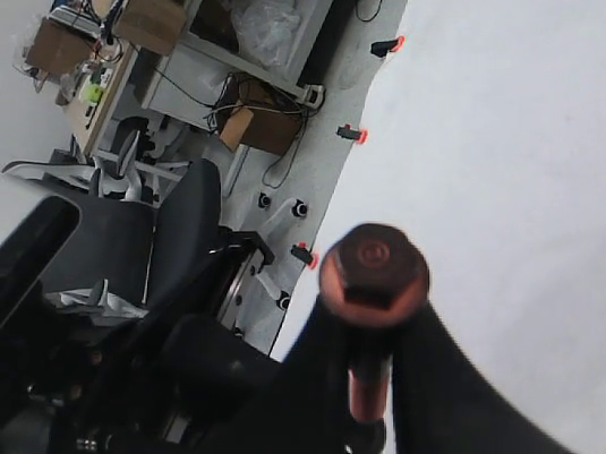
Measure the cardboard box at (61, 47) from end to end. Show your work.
Actual size ≈ 22.4 cm
Edges: (49, 73), (70, 29)
Size in pixels = sqrt((70 - 49)^2 + (73 - 29)^2) = 49 px
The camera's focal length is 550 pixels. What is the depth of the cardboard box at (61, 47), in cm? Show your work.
Distance from the camera = focal length * actual size / size in pixels = 550 * 22.4 / 49 = 251.4 cm
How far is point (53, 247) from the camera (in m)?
0.173
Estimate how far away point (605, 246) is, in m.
0.389
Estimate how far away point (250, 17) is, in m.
2.256
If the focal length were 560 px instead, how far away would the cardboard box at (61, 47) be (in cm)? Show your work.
Distance from the camera = focal length * actual size / size in pixels = 560 * 22.4 / 49 = 256.0 cm
